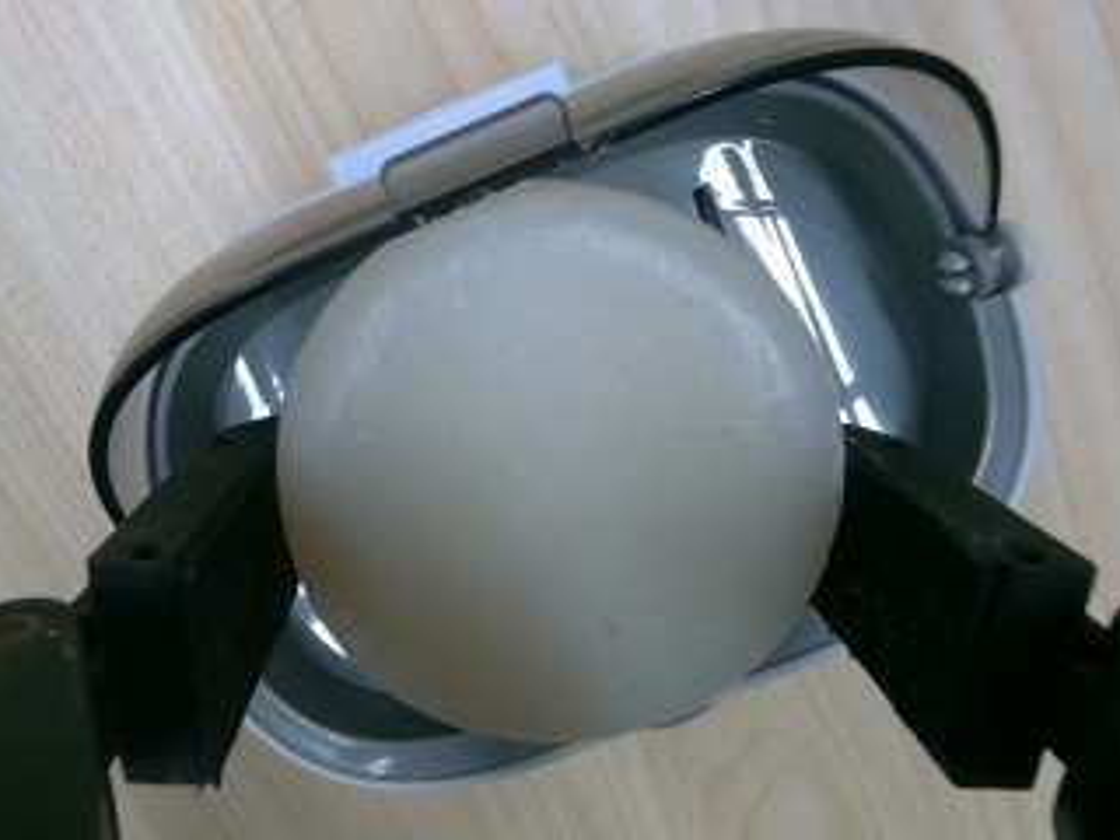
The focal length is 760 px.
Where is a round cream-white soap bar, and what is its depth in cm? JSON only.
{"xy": [561, 442], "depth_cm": 7.7}
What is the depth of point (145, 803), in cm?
17.7
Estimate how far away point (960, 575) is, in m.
0.070
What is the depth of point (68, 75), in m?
0.134
